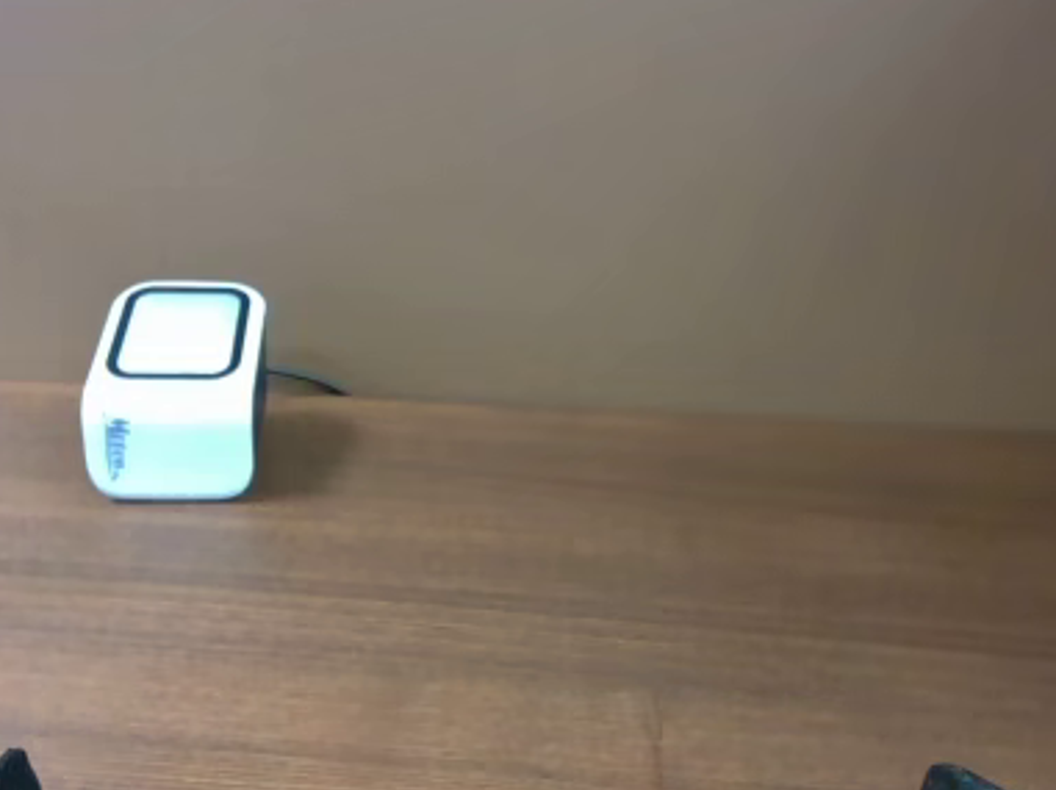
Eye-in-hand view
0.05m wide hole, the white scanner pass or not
nope
